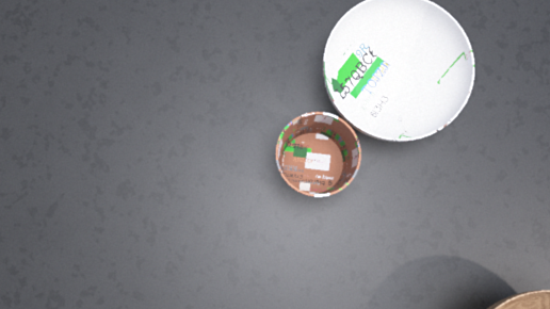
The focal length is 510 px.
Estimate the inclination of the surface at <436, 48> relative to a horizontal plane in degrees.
53
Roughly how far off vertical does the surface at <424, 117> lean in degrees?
40
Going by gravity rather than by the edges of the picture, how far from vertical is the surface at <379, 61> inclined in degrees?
89
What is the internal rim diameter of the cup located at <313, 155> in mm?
61
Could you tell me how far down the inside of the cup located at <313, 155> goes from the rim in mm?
66
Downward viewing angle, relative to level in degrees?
83
